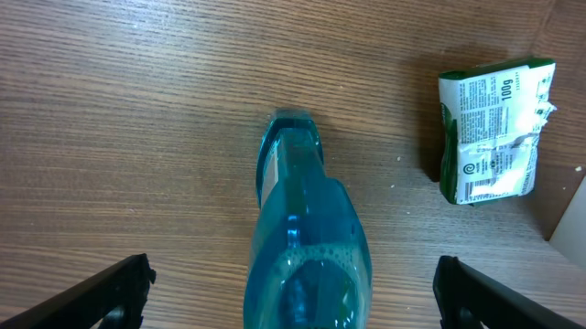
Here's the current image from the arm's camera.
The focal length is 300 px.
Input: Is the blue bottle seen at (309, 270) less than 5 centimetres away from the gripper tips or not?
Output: Yes
